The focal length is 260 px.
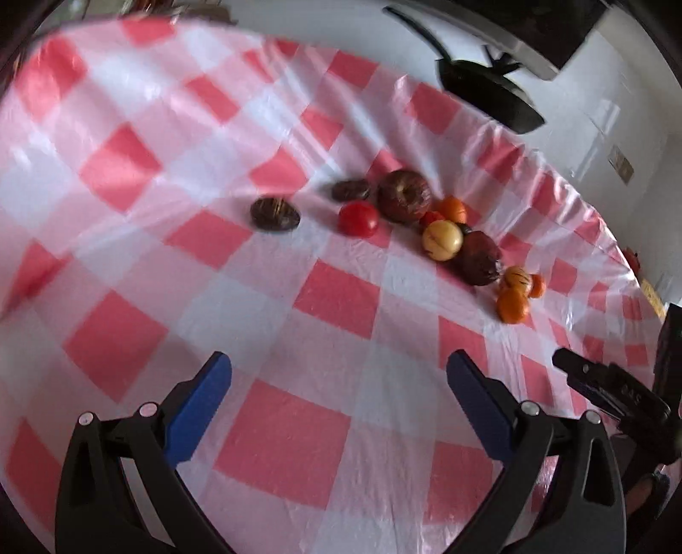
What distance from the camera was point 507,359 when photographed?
0.21 metres

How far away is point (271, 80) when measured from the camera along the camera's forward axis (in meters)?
0.24

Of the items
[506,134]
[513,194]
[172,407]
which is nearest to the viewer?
[172,407]

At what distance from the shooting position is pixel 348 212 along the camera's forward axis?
0.24 m

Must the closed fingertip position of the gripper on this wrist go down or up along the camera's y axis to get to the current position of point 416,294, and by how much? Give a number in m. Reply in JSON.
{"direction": "up", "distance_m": 0.022}

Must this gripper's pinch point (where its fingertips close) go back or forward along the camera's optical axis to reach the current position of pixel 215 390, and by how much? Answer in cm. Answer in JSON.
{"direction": "back", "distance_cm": 4.2}

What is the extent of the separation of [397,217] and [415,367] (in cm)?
18.3

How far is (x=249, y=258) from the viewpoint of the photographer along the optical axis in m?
0.19

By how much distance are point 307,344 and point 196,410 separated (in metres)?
0.09

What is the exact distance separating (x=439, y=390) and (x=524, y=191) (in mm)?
287

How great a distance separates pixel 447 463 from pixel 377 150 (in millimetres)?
337

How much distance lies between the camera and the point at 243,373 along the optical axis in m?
0.13

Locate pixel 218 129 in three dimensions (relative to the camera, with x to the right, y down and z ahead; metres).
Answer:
(-0.102, -0.127, 0.177)

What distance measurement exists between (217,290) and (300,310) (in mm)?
57

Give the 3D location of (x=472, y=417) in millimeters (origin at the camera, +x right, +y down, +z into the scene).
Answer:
(49, 50, 78)

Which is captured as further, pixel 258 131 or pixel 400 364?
pixel 258 131

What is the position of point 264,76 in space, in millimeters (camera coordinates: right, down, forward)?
(-88, -237, 227)

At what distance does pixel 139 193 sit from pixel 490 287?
381 millimetres

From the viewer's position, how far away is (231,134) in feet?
0.62

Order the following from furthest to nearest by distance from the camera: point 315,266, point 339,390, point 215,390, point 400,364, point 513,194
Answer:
point 513,194, point 315,266, point 400,364, point 339,390, point 215,390

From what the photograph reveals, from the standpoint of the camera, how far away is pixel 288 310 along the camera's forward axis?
16.9 cm

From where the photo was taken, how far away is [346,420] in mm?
129

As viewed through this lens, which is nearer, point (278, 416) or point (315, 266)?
point (278, 416)

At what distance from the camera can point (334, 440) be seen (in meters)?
0.12

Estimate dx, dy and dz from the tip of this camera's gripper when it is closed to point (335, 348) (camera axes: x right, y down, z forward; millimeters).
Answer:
(-3, 7, 30)

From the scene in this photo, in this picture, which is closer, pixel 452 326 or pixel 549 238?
pixel 452 326

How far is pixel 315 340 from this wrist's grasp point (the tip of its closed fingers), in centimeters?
3.3
